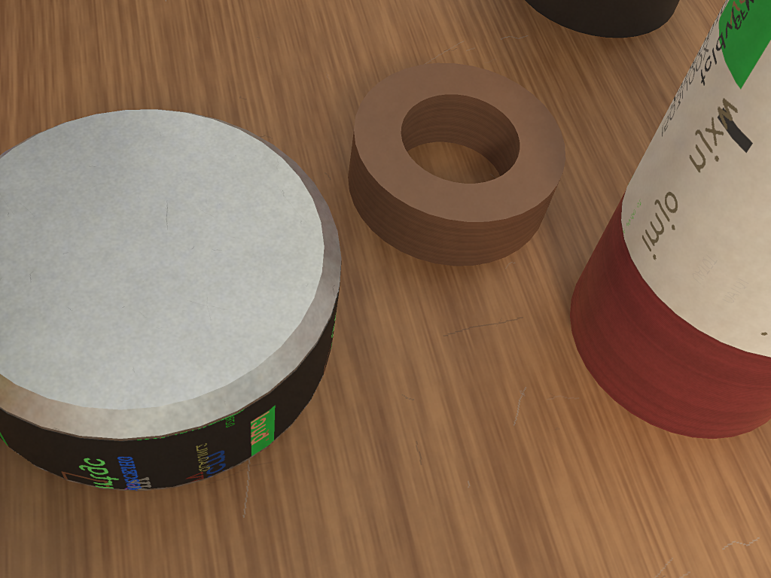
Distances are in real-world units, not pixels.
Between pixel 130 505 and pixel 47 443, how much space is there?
27 mm

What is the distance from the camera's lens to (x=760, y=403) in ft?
0.655

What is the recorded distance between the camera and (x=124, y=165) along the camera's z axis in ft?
0.642

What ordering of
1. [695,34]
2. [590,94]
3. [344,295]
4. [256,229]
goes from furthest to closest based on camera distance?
[695,34] → [590,94] → [344,295] → [256,229]

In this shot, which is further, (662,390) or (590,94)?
(590,94)

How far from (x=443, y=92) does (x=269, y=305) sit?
0.308 ft

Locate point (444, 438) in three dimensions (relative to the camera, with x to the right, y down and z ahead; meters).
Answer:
(0.014, 0.035, 0.207)

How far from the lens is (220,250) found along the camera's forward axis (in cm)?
18.6

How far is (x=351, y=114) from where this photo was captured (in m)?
0.261

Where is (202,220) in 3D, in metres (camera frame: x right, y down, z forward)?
(-0.039, -0.015, 0.190)

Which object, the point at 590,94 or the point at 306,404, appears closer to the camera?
the point at 306,404

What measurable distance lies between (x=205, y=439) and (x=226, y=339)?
20 millimetres

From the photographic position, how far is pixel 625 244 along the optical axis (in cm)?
19.4

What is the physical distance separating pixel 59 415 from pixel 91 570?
0.038 meters

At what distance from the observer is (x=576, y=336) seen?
0.225 meters

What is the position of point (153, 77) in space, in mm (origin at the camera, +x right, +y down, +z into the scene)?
(-68, -62, 260)

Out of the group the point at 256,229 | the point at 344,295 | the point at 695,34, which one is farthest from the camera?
the point at 695,34

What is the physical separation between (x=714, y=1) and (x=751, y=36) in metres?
0.188

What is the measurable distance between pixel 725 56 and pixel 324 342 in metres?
0.096

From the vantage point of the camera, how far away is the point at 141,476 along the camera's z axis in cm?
18.0

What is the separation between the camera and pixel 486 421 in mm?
210

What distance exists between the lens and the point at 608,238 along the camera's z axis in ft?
0.675
